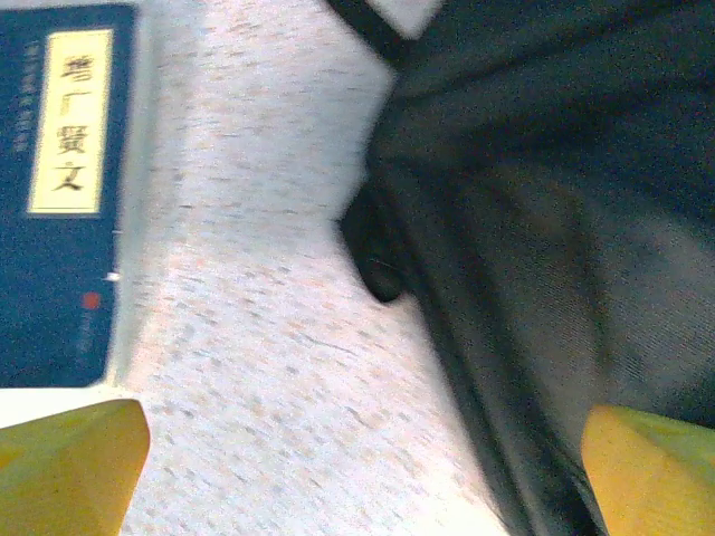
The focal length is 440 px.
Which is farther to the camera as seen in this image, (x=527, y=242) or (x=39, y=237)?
(x=39, y=237)

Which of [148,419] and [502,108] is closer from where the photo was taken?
[502,108]

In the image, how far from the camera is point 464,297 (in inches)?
7.15

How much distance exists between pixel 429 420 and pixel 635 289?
0.362 ft

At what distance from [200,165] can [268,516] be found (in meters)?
0.174

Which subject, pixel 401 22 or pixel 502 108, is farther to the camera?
pixel 401 22

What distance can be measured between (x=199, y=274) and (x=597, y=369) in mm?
180

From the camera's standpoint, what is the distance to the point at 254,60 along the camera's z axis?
0.244 metres

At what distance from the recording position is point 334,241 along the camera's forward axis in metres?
0.227

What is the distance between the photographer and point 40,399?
0.194 m

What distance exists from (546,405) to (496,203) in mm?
84

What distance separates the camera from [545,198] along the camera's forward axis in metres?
0.164

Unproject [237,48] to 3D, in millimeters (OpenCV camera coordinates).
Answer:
(-68, -124, 244)

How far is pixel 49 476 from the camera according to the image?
0.219ft

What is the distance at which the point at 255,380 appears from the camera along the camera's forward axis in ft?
0.682

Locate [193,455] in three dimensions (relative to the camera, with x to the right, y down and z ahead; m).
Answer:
(-0.075, 0.086, 0.198)

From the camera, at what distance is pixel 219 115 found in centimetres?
23.4
